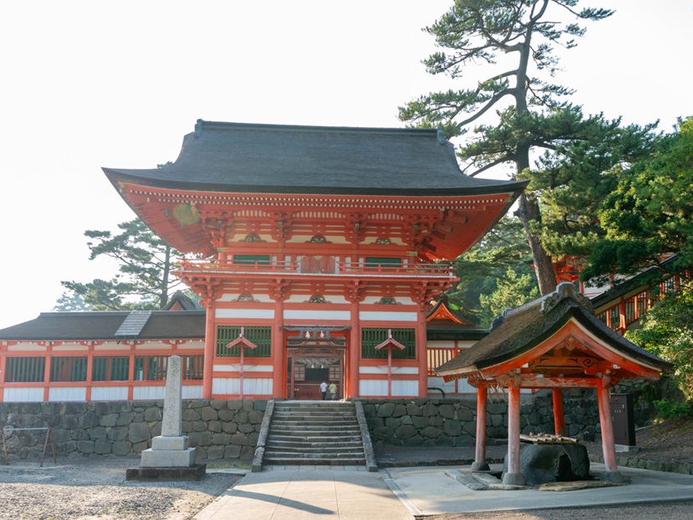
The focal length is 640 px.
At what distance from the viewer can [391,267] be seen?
72.0ft

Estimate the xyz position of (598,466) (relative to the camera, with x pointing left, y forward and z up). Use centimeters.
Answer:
(-592, 1490, -484)

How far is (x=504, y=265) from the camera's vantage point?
1319 inches

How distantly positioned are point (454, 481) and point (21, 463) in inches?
585

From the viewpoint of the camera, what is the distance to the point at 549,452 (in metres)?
12.2

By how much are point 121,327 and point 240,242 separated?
5.83 m

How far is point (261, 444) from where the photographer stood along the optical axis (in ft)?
58.4

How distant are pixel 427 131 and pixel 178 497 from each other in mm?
21282

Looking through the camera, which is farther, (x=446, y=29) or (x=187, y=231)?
(x=446, y=29)

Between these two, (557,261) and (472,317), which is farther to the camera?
(472,317)

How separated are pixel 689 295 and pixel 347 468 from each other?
12.3m

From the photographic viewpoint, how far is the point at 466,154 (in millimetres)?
29431

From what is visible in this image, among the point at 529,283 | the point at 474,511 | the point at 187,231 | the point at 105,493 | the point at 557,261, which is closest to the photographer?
the point at 474,511

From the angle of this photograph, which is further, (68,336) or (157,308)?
(157,308)

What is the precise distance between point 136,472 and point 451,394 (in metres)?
12.4

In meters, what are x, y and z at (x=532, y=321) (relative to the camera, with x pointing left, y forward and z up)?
(-3.60, 12.31, -1.20)

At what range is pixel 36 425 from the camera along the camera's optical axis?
22.0 metres

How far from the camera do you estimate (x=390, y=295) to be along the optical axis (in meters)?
22.5

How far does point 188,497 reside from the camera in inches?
487

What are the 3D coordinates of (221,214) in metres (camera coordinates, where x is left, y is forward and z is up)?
(4.37, 22.26, 1.58)

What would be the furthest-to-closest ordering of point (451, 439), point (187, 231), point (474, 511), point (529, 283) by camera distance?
1. point (529, 283)
2. point (187, 231)
3. point (451, 439)
4. point (474, 511)

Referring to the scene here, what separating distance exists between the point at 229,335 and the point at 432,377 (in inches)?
306

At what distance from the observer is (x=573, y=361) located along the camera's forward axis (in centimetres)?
1223
